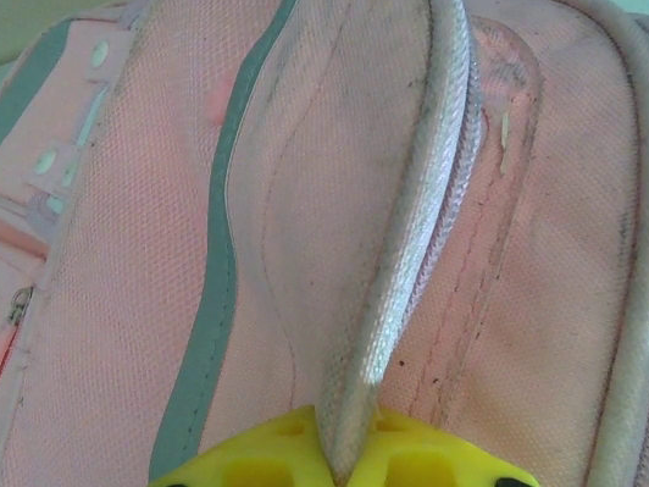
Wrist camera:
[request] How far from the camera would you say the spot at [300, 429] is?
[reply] approx. 3.1 in
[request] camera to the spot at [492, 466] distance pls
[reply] approx. 2.6 in
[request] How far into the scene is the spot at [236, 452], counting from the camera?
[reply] approx. 2.8 in
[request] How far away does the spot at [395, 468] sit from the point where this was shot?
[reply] approx. 2.7 in
